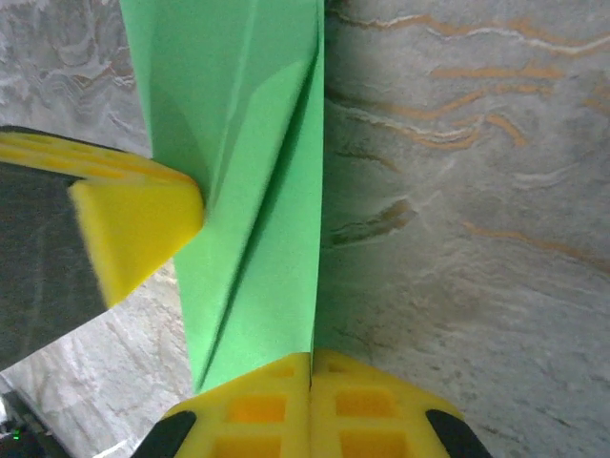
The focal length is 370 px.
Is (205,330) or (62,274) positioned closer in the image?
(62,274)

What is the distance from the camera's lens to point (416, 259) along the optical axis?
8.4 centimetres

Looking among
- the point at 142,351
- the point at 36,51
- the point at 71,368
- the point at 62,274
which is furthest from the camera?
the point at 71,368

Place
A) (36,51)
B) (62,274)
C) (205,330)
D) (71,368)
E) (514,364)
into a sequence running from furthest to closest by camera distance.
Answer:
(71,368), (36,51), (205,330), (62,274), (514,364)

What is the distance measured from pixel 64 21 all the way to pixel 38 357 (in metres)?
0.282

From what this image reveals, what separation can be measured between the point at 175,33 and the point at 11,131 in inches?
2.43

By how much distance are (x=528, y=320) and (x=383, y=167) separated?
0.141 feet

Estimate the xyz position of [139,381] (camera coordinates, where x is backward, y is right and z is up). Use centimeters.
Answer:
(-19.3, -8.7, -7.9)

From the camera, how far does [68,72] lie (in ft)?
0.619

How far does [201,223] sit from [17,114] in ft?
0.717

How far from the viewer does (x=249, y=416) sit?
2.86 inches

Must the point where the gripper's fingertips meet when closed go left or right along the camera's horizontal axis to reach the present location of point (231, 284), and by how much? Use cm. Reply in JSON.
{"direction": "left", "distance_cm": 2.6}

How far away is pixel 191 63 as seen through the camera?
120 mm

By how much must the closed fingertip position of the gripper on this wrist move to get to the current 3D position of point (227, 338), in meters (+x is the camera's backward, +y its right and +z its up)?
(-0.039, -0.029, -0.003)

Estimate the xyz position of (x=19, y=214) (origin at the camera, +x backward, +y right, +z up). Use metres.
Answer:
(-0.087, -0.068, 0.004)

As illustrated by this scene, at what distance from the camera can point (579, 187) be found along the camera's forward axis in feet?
0.207

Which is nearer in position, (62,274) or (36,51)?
(62,274)

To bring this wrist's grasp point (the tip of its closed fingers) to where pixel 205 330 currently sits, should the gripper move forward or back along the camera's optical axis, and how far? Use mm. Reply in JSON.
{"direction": "forward", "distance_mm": 46}

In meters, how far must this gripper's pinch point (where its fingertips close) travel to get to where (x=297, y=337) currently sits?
0.017

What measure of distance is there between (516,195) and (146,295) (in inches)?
6.20

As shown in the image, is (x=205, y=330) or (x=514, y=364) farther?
(x=205, y=330)

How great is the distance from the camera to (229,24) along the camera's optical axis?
0.346 feet

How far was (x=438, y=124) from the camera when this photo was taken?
3.01 inches

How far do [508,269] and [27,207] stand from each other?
0.354 ft

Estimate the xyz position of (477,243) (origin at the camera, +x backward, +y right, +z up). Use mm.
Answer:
(-75, 35, -3)

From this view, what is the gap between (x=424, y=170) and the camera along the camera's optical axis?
8.0 cm

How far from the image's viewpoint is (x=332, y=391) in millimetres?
71
